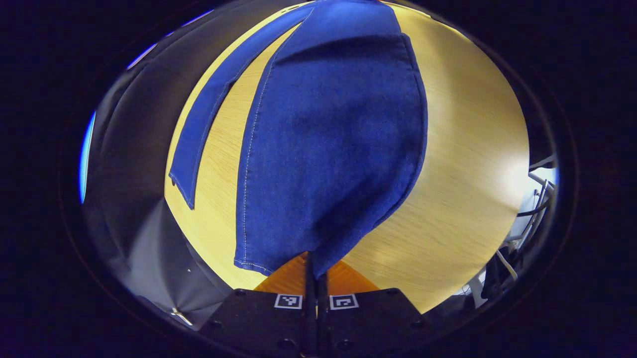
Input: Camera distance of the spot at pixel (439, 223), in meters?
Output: around 0.099 meters
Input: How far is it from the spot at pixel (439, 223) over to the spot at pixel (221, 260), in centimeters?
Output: around 32.7 centimeters
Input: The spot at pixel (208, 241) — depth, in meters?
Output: around 0.233 meters
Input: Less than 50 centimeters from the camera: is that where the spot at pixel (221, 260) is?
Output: yes
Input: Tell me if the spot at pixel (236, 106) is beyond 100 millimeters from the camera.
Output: yes
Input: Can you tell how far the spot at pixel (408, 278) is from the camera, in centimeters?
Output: around 10.7 centimeters
